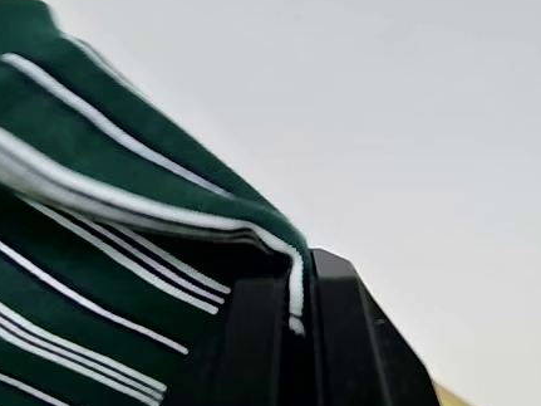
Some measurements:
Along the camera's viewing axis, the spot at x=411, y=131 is 39.2 centimeters out.
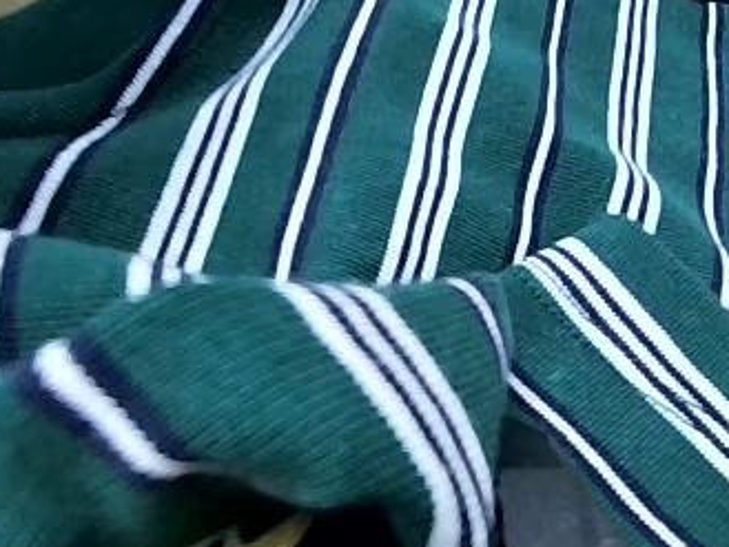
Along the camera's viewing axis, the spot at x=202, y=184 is 11.9 centimeters out.
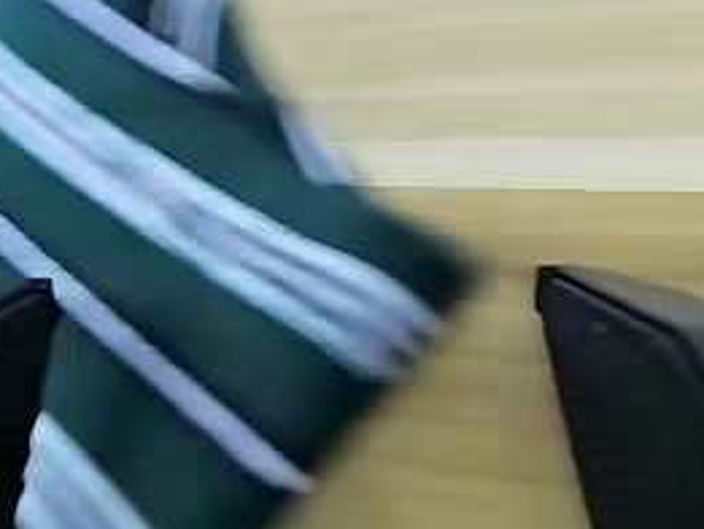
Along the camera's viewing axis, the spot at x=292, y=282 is 11.7 centimeters out.
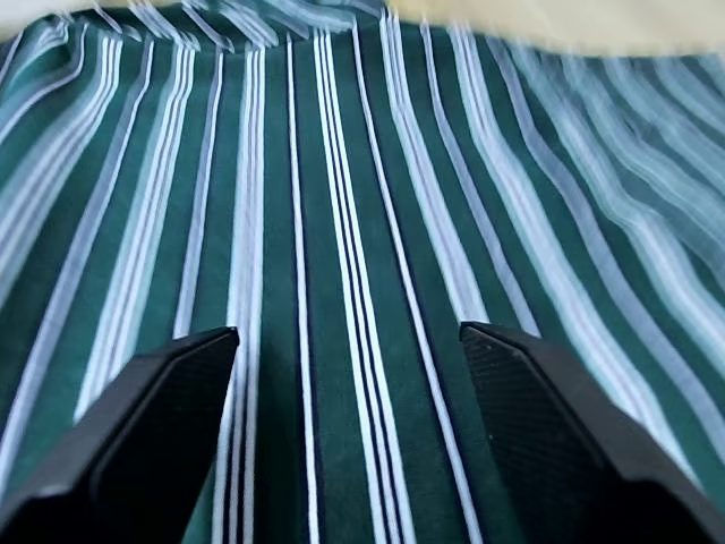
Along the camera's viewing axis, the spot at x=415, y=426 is 10.5 centimeters out.
